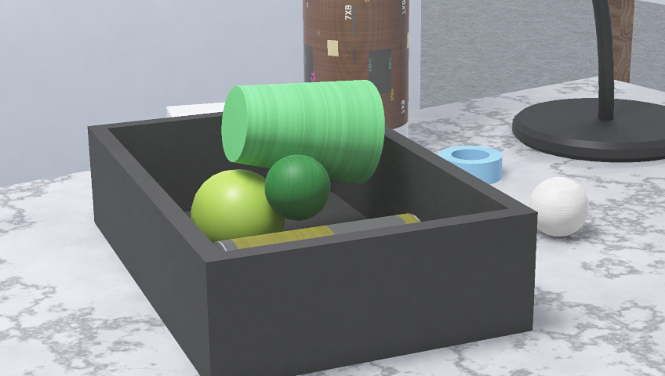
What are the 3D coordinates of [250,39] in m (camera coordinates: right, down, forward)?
(-0.099, -0.180, 1.520)

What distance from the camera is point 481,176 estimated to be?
1.02 m

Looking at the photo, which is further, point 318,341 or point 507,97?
point 507,97

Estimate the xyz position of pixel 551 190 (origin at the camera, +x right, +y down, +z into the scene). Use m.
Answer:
(0.155, 0.002, 0.883)

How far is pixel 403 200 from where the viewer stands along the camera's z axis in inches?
34.25

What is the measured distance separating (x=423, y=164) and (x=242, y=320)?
0.699ft

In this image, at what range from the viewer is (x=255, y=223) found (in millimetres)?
809

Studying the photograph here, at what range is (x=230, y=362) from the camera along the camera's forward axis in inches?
26.62

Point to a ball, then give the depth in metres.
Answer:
[297, 187], 0.789 metres

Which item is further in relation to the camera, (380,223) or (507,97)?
(507,97)

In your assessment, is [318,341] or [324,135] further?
[324,135]

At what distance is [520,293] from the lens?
73.7 cm

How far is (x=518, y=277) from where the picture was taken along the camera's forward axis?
733 mm

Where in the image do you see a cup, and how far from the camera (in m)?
(307, 126), 0.813 m

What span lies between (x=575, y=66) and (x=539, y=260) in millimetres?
4356

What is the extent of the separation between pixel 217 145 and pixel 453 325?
29.5 centimetres

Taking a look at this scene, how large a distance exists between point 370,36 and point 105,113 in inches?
20.63

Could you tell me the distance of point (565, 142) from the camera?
1.08 meters

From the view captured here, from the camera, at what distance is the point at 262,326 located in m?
0.68
